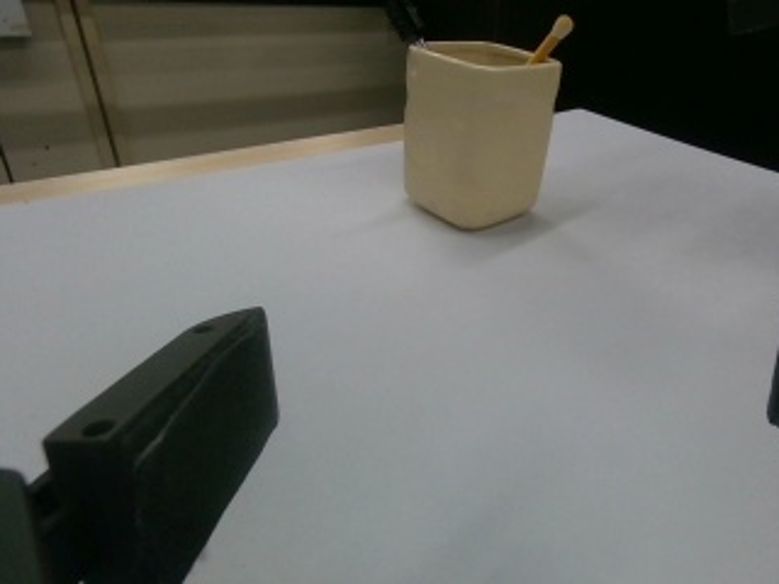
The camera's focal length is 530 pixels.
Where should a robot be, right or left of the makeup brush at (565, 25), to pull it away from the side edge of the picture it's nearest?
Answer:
left
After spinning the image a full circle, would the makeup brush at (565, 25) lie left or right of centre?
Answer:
right
